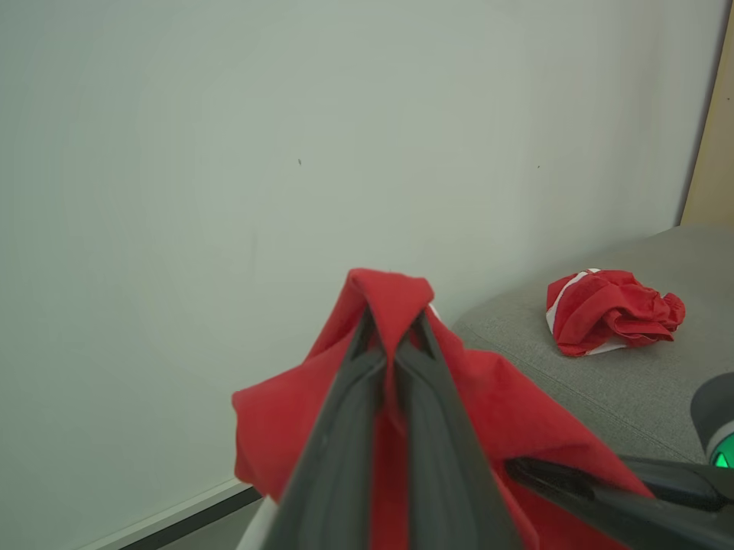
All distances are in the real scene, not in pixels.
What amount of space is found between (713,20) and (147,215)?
1.529 metres

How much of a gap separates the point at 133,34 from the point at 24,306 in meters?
0.332

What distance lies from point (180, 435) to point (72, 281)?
10.87 inches

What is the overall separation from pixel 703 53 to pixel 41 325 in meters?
1.681

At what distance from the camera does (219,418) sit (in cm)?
59.7

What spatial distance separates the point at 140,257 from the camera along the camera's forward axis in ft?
1.579

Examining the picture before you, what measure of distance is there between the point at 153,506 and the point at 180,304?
0.343 m

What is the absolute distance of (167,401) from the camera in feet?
1.795

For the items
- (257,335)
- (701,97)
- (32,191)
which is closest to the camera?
(32,191)

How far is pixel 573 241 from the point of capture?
0.983m

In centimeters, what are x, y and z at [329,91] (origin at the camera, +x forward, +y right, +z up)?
(54.1, -5.2, 26.4)

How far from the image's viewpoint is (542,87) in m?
0.745

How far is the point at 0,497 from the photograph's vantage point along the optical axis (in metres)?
0.463

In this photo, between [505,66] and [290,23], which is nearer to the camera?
[290,23]

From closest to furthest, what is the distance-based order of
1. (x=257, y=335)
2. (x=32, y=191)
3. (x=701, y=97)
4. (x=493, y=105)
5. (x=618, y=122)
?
(x=32, y=191)
(x=257, y=335)
(x=493, y=105)
(x=618, y=122)
(x=701, y=97)

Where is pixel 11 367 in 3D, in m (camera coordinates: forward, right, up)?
(0.439, -0.424, -0.110)

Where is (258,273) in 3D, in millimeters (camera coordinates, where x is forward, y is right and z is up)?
(566, -161, 3)

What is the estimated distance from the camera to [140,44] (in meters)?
0.420

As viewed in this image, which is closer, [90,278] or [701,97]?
[90,278]

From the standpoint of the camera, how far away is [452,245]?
2.476 feet

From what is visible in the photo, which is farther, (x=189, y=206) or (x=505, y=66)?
(x=505, y=66)

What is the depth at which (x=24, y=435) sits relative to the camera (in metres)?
0.463

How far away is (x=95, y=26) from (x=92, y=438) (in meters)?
0.508
